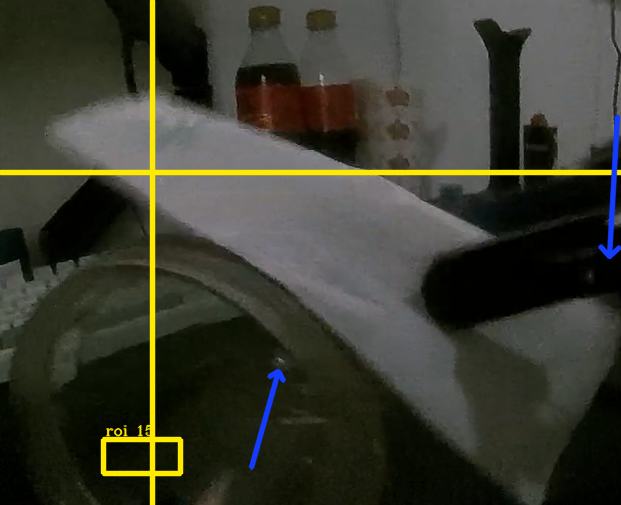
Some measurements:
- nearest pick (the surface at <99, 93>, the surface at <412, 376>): the surface at <412, 376>
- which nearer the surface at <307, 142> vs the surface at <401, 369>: the surface at <401, 369>
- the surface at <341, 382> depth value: 5.0 inches
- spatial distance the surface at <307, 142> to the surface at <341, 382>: 16.9 inches
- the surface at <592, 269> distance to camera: 4.5 inches
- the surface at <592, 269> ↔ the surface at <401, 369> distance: 2.0 inches
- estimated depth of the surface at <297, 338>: 5.1 inches
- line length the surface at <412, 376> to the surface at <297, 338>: 1.1 inches
